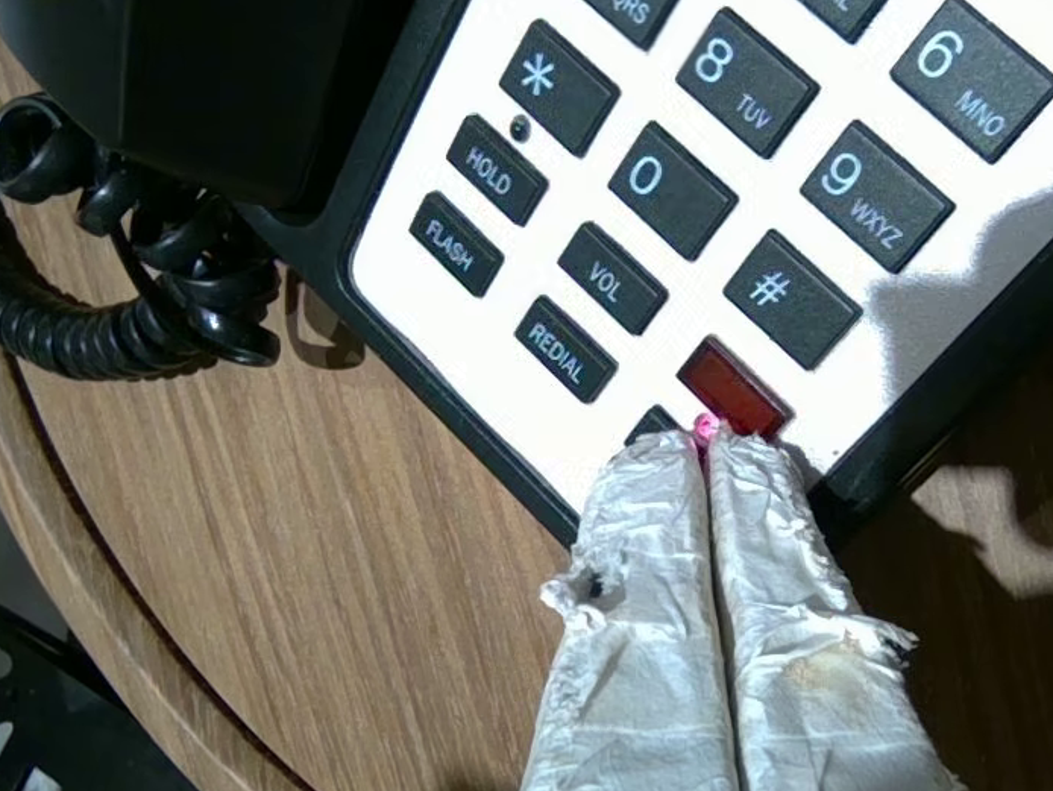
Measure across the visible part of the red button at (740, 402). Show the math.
Real span ≈ 1.4 cm
Opposite edges: (692, 355), (773, 433)
Span in the image = √((773 - 692)² + (433 - 355)²) = 112 px
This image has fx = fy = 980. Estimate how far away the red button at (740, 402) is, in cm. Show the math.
Depth = focal length · real span / span in the image = 980 · 1.4 / 112 = 12.2 cm
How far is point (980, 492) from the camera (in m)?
0.150
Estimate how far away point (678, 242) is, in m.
0.121
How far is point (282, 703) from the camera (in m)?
0.218
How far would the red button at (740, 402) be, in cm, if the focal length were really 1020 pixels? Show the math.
Depth = focal length · real span / span in the image = 1020 · 1.4 / 112 = 12.8 cm
